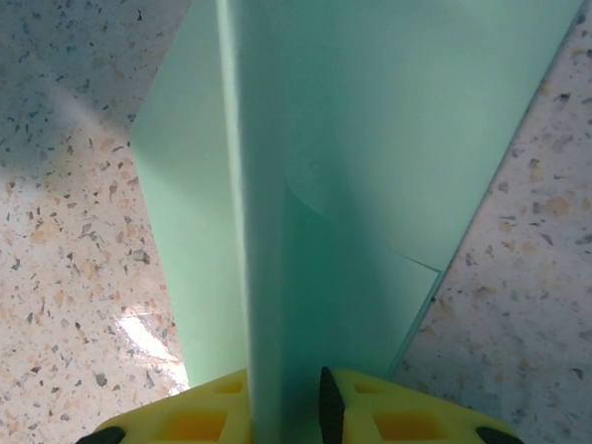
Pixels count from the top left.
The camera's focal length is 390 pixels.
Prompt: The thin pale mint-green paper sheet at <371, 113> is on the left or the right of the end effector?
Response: right

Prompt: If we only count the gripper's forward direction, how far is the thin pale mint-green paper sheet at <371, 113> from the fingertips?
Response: 3.2 cm

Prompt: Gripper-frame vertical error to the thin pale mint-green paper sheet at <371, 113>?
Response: up by 5.8 cm

